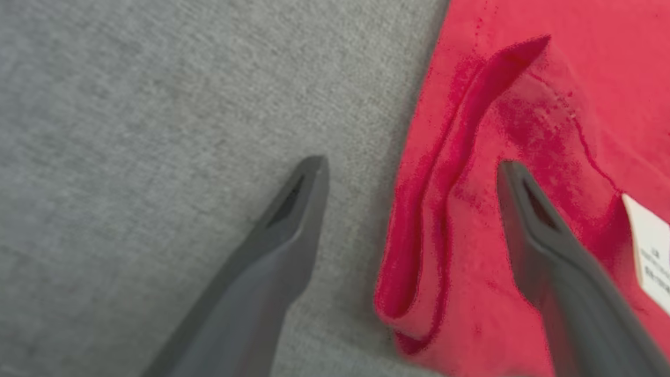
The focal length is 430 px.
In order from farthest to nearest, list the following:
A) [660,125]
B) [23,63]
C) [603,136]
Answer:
[660,125] > [603,136] > [23,63]

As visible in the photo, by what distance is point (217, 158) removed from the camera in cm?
9.7

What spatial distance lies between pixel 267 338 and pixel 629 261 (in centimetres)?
10.9

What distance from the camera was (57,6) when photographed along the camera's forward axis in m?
0.087

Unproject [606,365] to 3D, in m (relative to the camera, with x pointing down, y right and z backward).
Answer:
(0.026, 0.039, -0.058)

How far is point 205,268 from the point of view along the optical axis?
97 millimetres

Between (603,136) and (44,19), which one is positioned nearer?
(44,19)

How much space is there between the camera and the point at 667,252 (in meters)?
0.128

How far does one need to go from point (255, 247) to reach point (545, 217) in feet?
0.184

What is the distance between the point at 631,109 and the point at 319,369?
0.499 feet

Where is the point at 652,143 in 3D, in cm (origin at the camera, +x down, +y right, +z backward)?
(-1.8, 13.0, -15.6)

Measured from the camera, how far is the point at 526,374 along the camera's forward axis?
4.86 inches

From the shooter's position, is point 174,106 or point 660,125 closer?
point 174,106

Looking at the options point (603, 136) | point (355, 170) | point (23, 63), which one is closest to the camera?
point (23, 63)

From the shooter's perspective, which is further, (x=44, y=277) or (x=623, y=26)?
(x=623, y=26)

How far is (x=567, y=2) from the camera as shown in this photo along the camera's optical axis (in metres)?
0.144

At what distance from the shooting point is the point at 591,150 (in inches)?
4.83

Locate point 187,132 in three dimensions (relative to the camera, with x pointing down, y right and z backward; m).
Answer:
(-0.012, -0.030, -0.095)

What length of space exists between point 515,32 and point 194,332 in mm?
123

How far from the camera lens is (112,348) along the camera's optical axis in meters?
0.092

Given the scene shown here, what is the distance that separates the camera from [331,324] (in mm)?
107

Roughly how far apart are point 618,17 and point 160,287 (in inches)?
7.55

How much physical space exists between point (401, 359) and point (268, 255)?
0.181 feet
